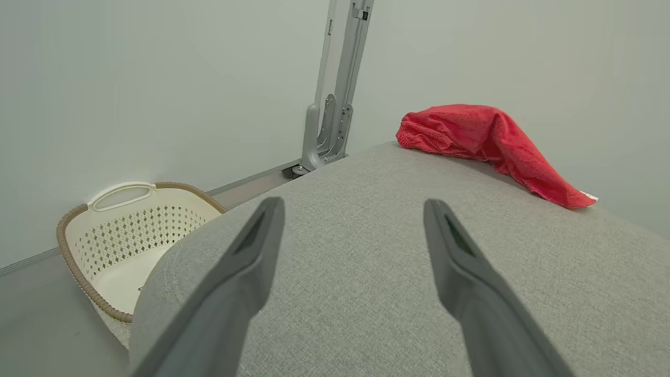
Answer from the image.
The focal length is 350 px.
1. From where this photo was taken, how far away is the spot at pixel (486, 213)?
39.1 cm
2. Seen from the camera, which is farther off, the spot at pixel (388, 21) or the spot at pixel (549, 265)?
the spot at pixel (388, 21)
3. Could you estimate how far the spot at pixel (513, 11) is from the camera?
71.5 cm
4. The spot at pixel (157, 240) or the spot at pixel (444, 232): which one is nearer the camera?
the spot at pixel (444, 232)
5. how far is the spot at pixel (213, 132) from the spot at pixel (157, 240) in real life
25.3 cm
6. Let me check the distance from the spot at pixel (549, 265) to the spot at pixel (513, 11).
61.4 cm
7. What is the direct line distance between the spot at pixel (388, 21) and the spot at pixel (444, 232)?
92.0 cm
